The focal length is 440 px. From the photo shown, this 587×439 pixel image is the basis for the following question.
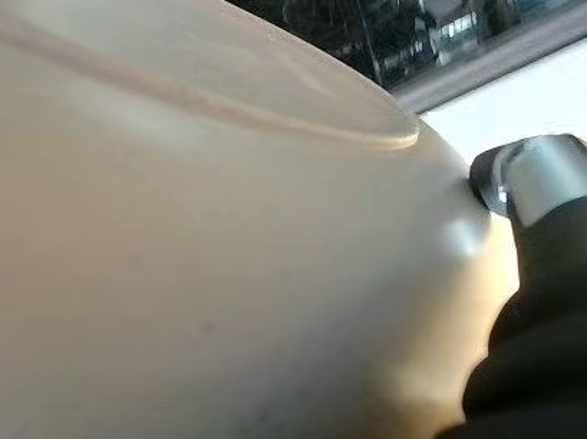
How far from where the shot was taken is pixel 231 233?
0.068 m

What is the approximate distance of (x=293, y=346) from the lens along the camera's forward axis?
2.61 inches

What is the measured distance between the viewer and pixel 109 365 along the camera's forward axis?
58 mm

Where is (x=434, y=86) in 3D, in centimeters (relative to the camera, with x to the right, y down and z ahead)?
(8.6, -8.1, 25.6)

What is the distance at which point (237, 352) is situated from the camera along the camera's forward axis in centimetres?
6.3

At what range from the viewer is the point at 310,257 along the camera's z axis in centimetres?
7.2

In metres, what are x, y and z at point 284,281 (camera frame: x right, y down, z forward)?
(-0.001, 0.010, 0.069)

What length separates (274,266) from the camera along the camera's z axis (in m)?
0.069

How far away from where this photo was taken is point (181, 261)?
64 mm

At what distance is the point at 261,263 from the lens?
68 mm

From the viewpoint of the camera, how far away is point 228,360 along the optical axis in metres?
0.063

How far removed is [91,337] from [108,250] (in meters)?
0.011

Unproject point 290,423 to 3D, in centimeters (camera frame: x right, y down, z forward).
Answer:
(0.0, 2.9, 6.3)
